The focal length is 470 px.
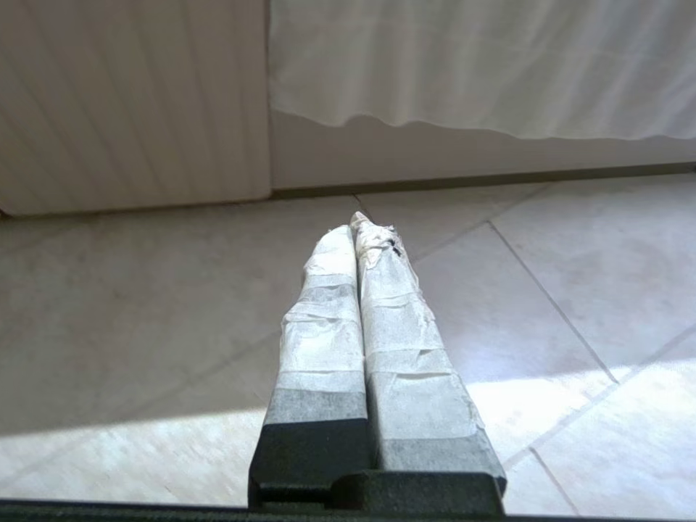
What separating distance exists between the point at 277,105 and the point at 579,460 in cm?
67.5

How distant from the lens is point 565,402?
752mm

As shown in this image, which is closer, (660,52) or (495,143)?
(660,52)

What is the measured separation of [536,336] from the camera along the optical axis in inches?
31.08

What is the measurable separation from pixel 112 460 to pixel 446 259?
60.7cm

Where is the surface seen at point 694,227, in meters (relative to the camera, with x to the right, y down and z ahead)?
(0.664, -0.065, 0.929)

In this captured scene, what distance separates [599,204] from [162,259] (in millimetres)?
812

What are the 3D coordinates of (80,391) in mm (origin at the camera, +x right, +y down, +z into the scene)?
(-396, 193, 660)

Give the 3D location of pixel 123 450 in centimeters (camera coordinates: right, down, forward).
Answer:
(-31.8, 26.9, 63.5)

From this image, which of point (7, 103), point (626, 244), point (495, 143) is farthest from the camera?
point (626, 244)

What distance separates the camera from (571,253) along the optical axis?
2.832ft

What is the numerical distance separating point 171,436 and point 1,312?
0.34 metres

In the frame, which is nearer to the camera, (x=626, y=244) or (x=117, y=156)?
(x=117, y=156)

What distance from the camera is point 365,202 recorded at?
33.63 inches

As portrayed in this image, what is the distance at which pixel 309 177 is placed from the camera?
2.506 ft

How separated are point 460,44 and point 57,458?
75.7 cm

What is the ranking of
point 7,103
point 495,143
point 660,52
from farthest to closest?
point 495,143, point 660,52, point 7,103

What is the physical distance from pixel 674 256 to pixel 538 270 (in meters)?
0.28

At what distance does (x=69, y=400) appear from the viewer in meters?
0.65

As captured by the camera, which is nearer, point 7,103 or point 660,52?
point 7,103

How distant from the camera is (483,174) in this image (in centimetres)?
84.1

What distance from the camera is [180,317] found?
724mm

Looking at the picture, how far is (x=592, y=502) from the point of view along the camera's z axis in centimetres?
69.4
